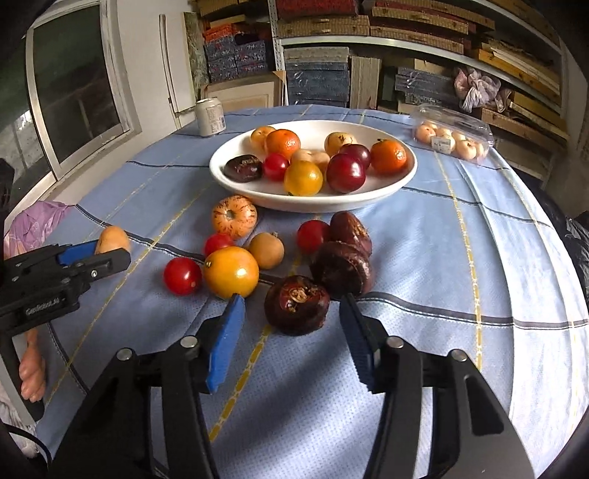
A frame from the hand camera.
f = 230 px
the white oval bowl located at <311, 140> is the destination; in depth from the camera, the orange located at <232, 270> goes farther
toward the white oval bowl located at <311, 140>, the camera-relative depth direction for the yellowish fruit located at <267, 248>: farther
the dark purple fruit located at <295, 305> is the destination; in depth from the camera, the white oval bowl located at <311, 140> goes closer
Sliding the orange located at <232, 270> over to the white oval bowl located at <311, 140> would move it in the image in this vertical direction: up.
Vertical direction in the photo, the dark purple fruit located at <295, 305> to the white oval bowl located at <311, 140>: up.
